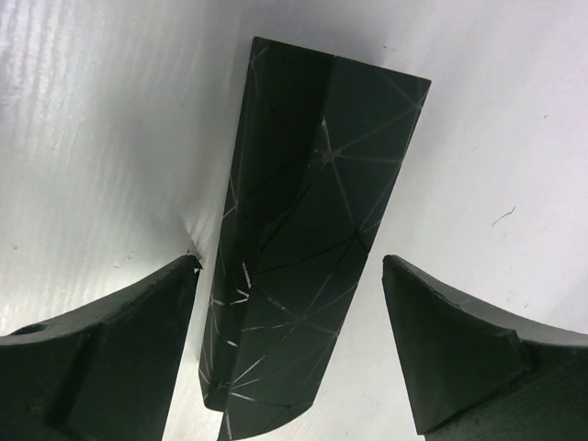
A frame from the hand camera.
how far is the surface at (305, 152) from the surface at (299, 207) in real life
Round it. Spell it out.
two centimetres
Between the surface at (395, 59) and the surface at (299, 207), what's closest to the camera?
the surface at (299, 207)
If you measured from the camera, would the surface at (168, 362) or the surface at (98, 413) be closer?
the surface at (98, 413)
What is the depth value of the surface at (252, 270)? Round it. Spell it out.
twelve centimetres
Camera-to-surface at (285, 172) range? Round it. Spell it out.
eleven centimetres
